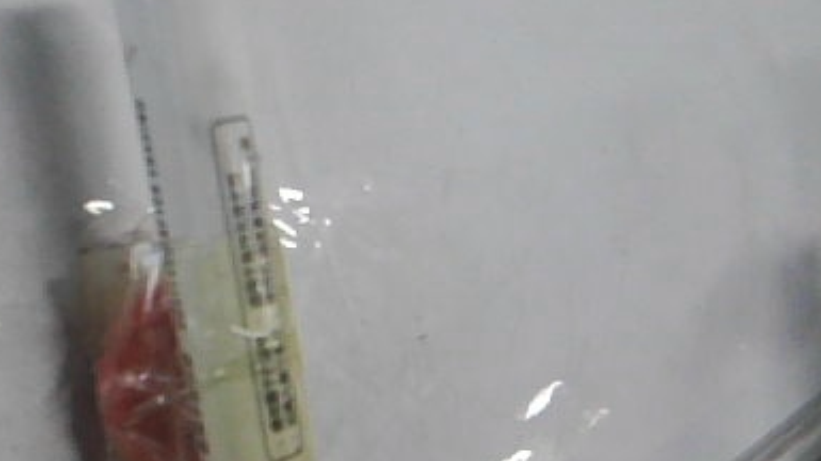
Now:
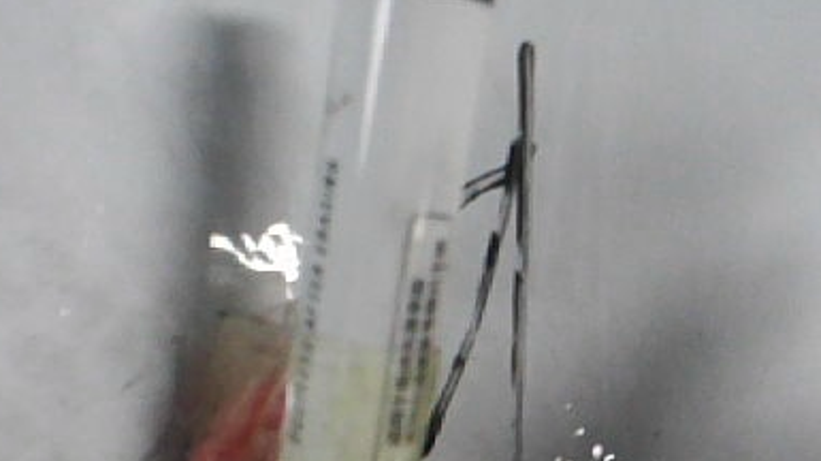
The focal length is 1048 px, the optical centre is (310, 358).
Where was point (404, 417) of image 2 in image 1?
moved
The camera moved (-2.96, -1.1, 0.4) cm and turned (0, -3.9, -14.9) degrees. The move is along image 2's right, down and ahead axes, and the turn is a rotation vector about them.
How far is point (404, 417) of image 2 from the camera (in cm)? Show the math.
Match in image 1: it moved, so can't triangulate
Estimated depth ≈ 10.7 cm
